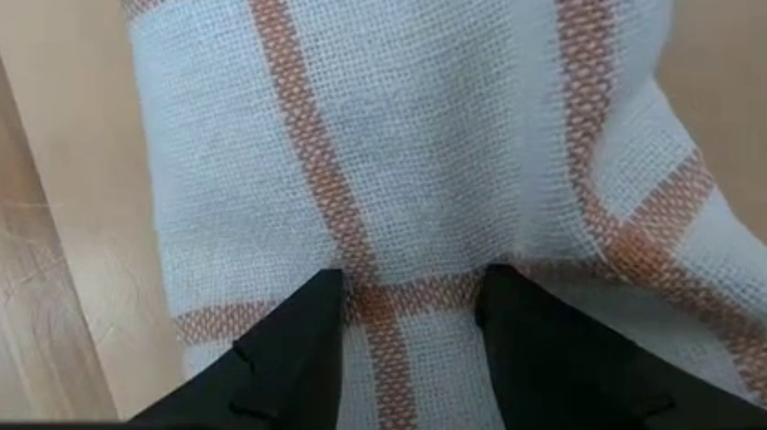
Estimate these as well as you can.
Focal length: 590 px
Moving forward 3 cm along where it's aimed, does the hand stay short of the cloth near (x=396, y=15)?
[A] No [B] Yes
A
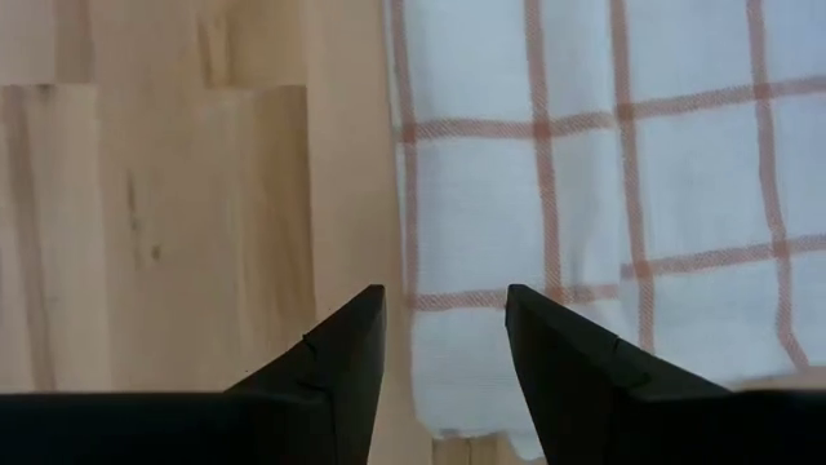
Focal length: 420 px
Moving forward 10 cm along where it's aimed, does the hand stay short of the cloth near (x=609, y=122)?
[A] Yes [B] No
B
